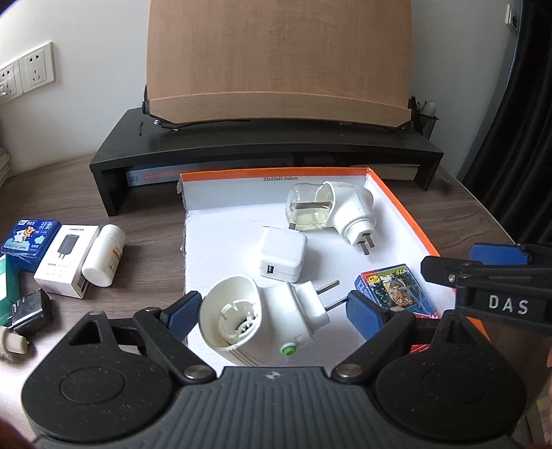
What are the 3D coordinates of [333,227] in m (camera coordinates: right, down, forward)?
(0.065, -0.009, 0.279)

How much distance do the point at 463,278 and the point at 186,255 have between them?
0.226m

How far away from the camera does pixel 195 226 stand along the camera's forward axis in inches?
10.56

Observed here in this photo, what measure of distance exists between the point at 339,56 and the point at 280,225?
24.8cm

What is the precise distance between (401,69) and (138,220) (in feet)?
1.423

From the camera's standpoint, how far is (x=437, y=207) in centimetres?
35.0

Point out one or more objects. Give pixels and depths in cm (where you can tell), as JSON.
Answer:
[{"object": "card pack", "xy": [397, 290], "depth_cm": 20.7}, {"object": "black monitor riser", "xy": [266, 149], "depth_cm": 26.9}, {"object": "white USB charger", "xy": [281, 257], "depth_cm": 21.3}, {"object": "white charger box", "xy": [66, 259], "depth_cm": 18.7}, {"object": "wood-grain desk", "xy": [152, 238], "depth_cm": 25.2}, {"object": "clear bottle", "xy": [325, 210]}]

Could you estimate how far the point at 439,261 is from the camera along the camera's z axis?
14.1cm

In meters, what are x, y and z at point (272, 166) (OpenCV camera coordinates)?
(-0.003, -0.092, 0.334)

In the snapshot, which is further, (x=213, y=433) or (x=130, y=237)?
(x=130, y=237)

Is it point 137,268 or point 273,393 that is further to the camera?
point 137,268

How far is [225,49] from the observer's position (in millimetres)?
248

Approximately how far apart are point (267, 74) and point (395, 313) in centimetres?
30.2

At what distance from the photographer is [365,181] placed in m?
0.308

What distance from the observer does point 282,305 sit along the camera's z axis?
0.127 meters

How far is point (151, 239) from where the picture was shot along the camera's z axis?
9.92 inches

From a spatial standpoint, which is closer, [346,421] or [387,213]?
[346,421]

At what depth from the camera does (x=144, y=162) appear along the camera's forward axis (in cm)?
24.0
